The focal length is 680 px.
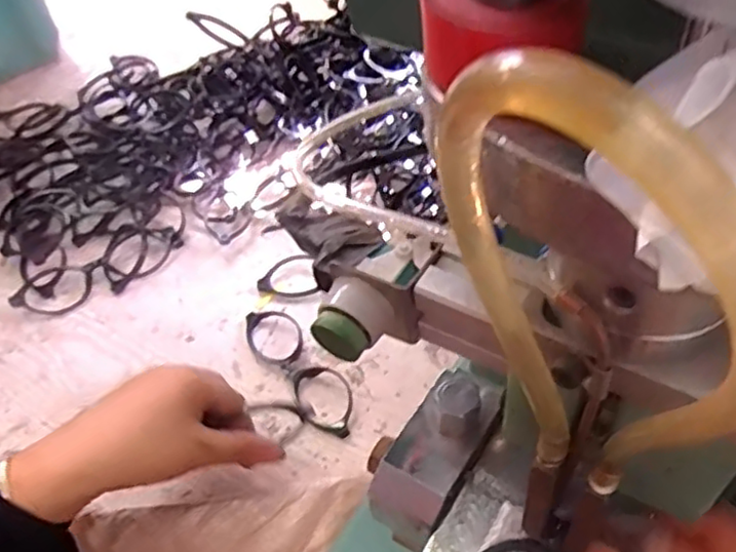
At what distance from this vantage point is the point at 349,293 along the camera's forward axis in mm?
227

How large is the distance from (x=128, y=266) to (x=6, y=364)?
13.1 cm

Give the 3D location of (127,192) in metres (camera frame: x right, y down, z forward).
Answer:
(-0.223, -0.071, 0.699)

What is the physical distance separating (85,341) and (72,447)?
0.736ft

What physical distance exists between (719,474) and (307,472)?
14.34 inches

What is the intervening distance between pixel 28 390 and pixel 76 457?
0.219 metres

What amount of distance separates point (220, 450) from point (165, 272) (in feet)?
0.864

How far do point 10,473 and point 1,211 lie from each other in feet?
1.304

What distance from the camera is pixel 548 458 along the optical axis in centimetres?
19.4

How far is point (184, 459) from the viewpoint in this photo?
1.344 ft

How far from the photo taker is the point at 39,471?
373mm

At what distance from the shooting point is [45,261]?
2.097ft

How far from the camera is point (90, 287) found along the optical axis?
0.638m

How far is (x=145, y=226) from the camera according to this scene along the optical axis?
0.671 m

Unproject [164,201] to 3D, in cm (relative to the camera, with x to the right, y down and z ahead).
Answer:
(-19.1, -6.3, 70.2)

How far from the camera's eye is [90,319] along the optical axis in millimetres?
612

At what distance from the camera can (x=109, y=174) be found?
71.0cm

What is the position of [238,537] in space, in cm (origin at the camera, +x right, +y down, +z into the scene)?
(-8.4, 17.5, 43.6)
